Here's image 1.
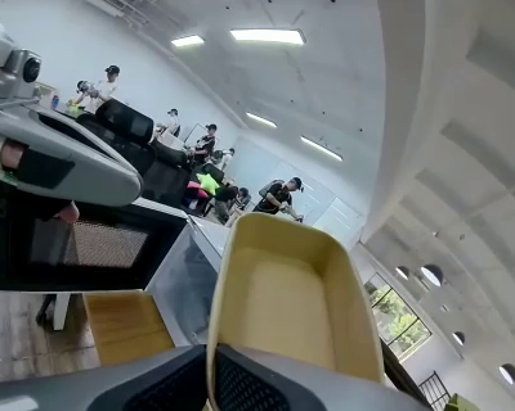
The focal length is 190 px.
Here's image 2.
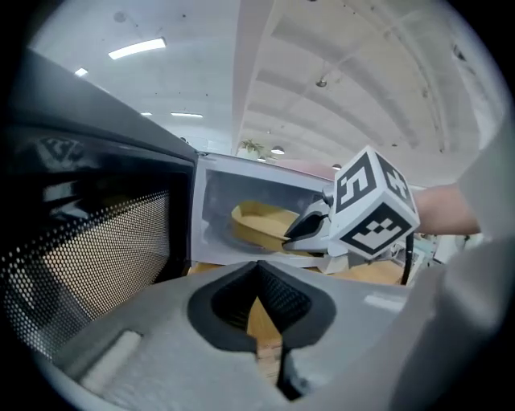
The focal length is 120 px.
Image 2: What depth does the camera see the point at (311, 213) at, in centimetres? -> About 19.7 centimetres.
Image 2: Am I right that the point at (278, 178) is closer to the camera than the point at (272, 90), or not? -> Yes.
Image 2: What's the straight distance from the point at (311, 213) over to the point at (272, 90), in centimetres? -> About 377.9 centimetres.
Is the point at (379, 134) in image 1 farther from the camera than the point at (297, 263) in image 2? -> Yes.
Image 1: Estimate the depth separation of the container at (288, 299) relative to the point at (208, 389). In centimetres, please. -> About 8.4 centimetres.
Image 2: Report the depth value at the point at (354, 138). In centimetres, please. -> About 359.3 centimetres.
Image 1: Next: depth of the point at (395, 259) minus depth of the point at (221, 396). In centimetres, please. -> About 493.5 centimetres.
